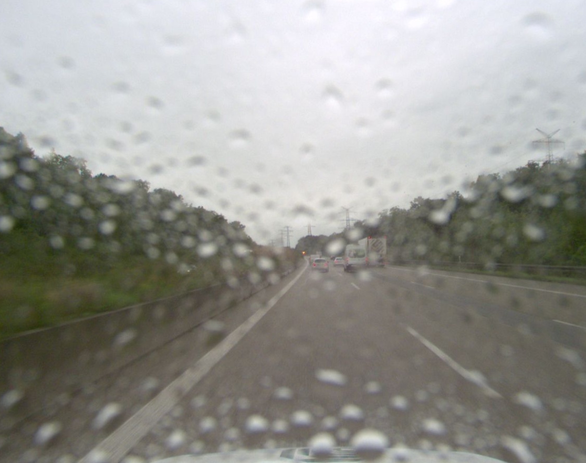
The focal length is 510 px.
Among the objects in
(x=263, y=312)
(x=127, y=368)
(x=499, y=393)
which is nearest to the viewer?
(x=499, y=393)

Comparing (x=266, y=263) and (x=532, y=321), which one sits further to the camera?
(x=266, y=263)

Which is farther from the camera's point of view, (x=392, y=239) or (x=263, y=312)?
(x=392, y=239)

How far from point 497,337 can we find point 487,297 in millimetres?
8801

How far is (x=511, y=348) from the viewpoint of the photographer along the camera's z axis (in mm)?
7781

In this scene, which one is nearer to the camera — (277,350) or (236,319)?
(277,350)

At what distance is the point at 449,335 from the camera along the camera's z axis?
945cm

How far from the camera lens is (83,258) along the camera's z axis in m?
59.9

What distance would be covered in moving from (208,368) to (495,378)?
3.81 metres

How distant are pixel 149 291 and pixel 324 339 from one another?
3347 millimetres

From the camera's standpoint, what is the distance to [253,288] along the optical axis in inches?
878

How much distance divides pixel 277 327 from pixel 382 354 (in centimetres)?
372

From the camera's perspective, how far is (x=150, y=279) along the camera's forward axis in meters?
10.4

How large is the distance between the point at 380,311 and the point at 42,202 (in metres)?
72.7

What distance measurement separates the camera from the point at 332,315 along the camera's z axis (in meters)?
13.2

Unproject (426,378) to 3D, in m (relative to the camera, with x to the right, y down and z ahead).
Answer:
(1.66, 1.80, 6.11)

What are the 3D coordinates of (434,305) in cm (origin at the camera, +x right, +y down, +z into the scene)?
(435, 224, 1527)

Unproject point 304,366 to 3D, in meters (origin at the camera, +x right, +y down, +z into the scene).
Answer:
(0.19, 1.87, 7.00)

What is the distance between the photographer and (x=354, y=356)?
7.74 meters

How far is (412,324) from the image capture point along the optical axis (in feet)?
35.9

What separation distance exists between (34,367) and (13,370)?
32 cm

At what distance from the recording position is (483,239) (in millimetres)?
49684

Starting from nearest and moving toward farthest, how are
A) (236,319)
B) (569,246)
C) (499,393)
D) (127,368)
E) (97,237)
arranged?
(499,393)
(127,368)
(236,319)
(569,246)
(97,237)
